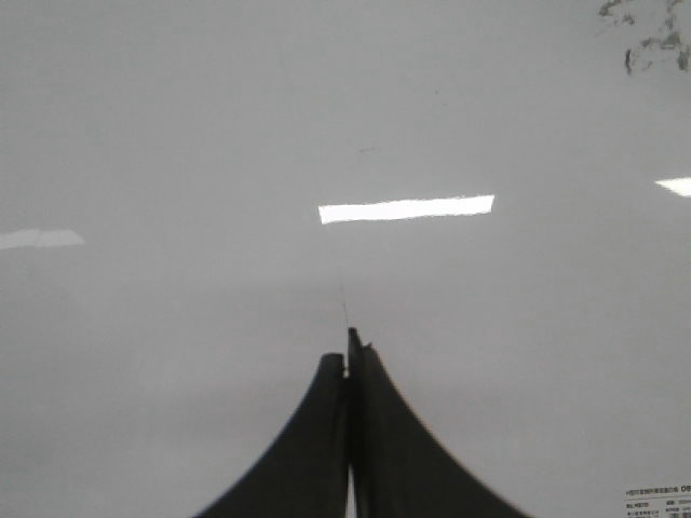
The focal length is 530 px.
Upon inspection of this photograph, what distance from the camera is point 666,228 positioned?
30.6 centimetres

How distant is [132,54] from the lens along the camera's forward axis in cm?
32.3

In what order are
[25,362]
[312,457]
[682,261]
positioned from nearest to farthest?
1. [312,457]
2. [682,261]
3. [25,362]

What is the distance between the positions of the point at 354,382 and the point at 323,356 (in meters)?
0.21

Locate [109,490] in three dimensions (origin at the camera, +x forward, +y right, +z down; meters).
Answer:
(0.323, -0.140, 0.147)

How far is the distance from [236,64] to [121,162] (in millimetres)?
91

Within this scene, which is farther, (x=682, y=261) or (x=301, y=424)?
(x=682, y=261)

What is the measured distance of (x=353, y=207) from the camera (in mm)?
313

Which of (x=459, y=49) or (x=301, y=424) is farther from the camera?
(x=459, y=49)

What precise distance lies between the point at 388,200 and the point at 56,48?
8.74 inches

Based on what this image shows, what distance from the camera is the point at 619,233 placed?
0.31 m

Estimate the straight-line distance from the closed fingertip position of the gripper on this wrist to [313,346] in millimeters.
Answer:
199

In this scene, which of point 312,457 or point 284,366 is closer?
point 312,457

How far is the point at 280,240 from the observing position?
31.5 cm

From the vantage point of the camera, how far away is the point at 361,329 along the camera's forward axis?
12.25 inches

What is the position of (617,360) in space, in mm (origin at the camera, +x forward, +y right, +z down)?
(305, 156, 65)

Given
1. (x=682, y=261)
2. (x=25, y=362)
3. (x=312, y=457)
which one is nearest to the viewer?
(x=312, y=457)

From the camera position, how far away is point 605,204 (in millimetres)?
308

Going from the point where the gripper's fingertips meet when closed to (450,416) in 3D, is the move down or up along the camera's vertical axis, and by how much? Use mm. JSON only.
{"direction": "down", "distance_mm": 66}

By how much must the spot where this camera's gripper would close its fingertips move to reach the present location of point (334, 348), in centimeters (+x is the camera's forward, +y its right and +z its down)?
(19.6, -0.8, 2.8)

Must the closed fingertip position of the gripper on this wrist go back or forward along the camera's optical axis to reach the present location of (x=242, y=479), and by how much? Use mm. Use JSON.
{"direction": "back", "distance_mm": 46}

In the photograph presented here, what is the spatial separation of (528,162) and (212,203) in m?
0.19

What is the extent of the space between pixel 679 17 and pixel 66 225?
0.38m

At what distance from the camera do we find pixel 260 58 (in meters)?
0.32

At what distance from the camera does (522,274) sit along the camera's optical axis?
1.011 feet

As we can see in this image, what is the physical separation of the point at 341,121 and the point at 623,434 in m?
0.24

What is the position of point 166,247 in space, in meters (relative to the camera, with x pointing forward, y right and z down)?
(0.318, -0.105, 0.001)
